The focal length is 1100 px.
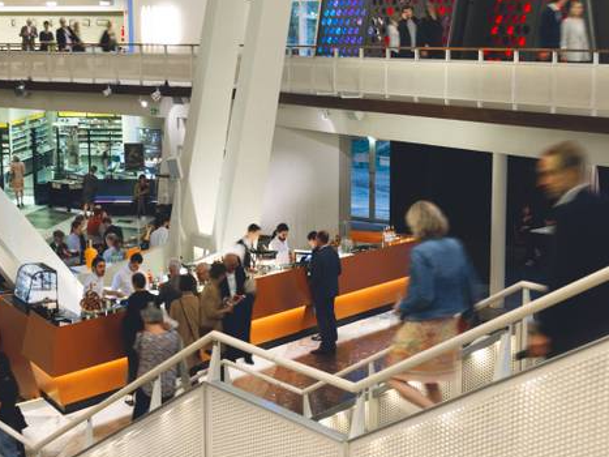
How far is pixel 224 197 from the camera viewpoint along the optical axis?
621 inches

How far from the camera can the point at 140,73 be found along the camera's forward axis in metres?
24.6

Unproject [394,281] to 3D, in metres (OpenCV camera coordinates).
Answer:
(1.33, 0.78, 16.33)

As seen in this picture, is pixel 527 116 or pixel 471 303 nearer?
pixel 471 303

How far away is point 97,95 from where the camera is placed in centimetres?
2637

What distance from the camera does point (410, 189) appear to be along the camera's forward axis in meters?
22.5

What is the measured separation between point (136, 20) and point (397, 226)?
45.5ft

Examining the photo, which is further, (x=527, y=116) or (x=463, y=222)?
(x=463, y=222)

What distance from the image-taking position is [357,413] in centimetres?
471

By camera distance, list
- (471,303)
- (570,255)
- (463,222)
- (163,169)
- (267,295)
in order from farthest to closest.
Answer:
(163,169) > (463,222) > (267,295) > (471,303) > (570,255)

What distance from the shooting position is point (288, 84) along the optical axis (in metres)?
20.1

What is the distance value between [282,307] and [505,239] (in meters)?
4.29

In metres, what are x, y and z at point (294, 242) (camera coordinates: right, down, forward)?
(-0.22, 0.29, 23.20)

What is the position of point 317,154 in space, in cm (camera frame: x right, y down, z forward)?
(27, -150, 2251)

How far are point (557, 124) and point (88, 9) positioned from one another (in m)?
26.7

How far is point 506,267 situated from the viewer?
61.4 feet

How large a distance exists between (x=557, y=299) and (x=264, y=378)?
2.08m

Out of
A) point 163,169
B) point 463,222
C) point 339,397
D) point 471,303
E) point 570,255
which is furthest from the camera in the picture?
point 163,169

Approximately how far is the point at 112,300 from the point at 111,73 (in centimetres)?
1277

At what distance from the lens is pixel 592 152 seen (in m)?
14.4

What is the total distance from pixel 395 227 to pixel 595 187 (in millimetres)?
17833

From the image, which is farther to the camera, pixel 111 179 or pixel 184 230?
pixel 111 179

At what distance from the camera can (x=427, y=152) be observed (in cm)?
2213
